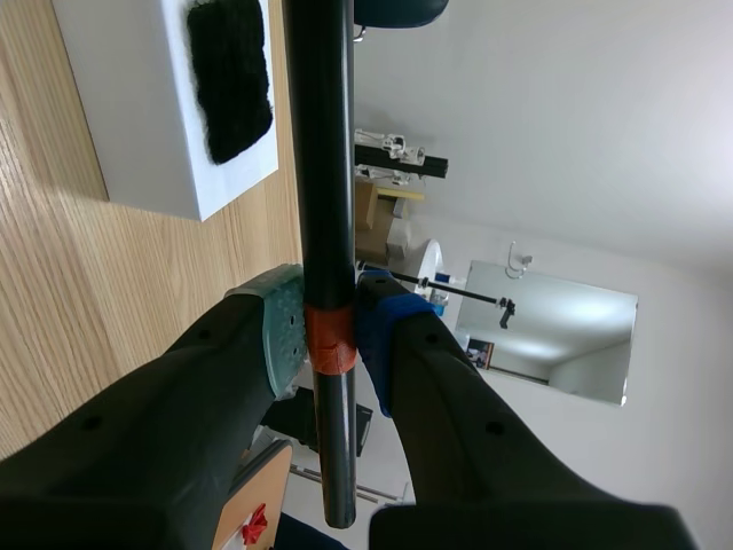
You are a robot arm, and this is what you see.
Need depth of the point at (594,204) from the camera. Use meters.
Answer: About 2.102 m from the camera.
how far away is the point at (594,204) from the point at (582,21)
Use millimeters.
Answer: Estimated: 1044 mm.
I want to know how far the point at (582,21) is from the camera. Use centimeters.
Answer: About 124.6 cm from the camera.
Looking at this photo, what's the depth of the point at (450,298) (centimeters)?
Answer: About 263.0 cm from the camera.
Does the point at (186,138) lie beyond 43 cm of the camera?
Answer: No
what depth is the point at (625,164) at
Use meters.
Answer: Roughly 1.766 m from the viewpoint.
